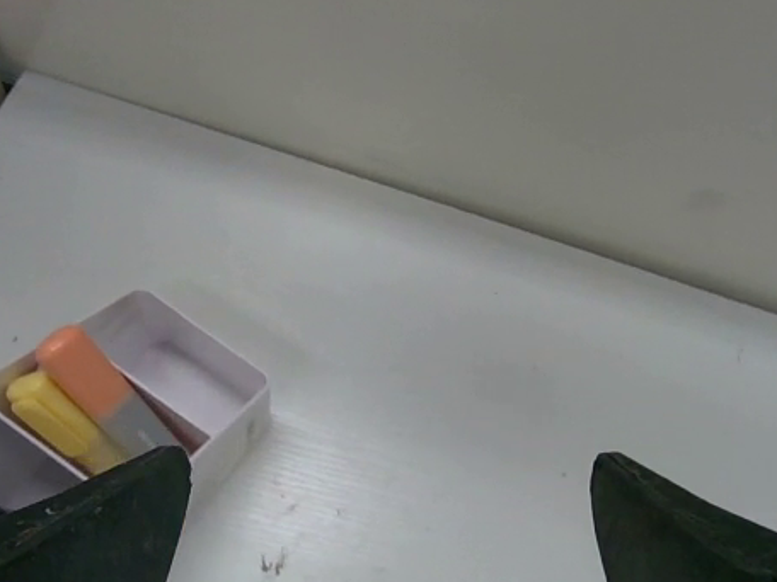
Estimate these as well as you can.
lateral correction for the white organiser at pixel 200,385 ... left
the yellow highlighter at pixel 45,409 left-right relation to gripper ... left
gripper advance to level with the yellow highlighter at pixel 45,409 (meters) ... 0.106
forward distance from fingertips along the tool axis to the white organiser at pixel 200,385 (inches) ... 7.3
